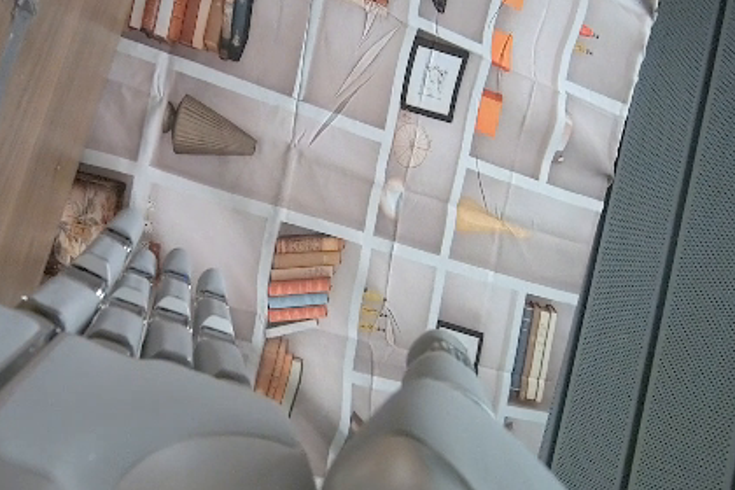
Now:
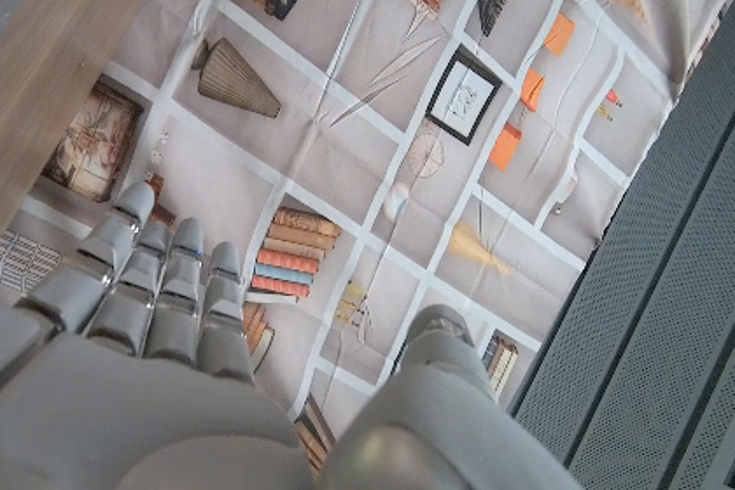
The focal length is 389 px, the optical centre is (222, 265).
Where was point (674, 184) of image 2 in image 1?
[678, 87]
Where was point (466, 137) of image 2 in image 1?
[447, 115]
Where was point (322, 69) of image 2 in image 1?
[288, 94]
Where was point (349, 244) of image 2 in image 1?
[355, 253]
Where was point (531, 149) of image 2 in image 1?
[516, 107]
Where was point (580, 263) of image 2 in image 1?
[597, 204]
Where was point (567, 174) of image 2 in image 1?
[560, 120]
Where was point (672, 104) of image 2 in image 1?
[651, 18]
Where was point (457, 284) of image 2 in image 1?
[475, 260]
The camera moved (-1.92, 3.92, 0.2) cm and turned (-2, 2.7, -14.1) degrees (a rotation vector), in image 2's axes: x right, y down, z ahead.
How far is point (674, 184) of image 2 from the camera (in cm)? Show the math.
Match in image 1: (678, 87)
Lens distortion: small, but non-square pixels can throw off triangulation
Depth by eye ≈ 118.5 cm
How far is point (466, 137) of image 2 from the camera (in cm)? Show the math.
Match in image 1: (447, 115)
Lens distortion: small, but non-square pixels can throw off triangulation
Depth by eye ≈ 62.9 cm
